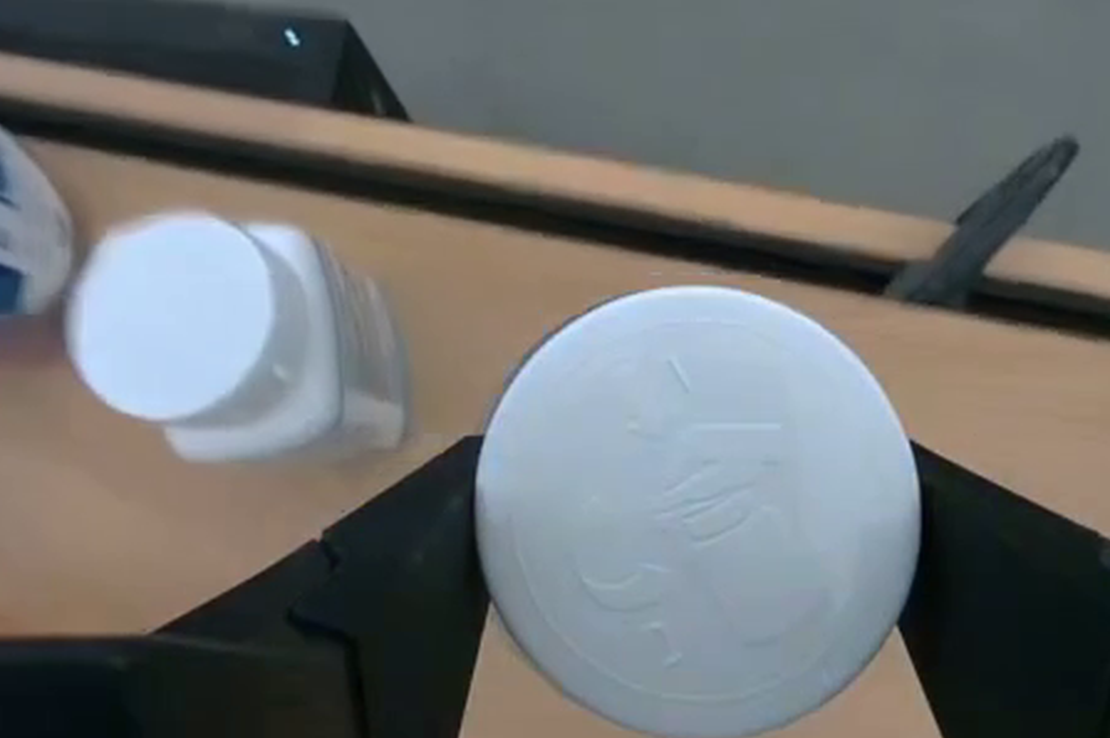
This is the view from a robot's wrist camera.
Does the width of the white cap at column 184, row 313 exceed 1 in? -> yes
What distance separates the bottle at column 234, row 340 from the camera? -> Around 14.7 cm.
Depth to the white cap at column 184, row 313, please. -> Close to 14.9 cm.
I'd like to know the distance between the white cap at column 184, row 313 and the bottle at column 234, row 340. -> Somewhere around 1.2 cm.
